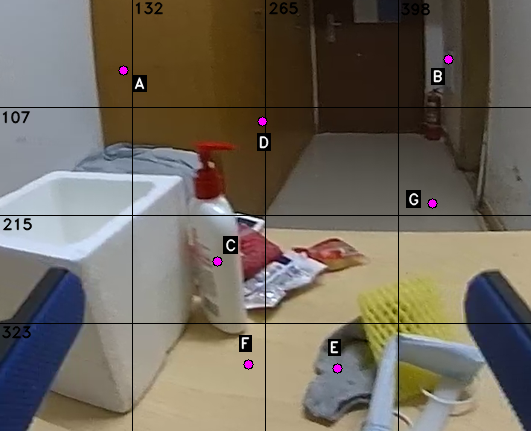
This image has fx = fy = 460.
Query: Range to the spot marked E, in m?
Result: 0.39 m
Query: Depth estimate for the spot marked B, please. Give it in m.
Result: 3.41 m
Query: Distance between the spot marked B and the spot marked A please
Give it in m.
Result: 2.73 m
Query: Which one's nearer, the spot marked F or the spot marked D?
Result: The spot marked F
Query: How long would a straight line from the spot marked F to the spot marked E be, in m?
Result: 0.09 m
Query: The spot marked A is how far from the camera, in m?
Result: 1.86 m
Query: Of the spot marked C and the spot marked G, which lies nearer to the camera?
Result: The spot marked C
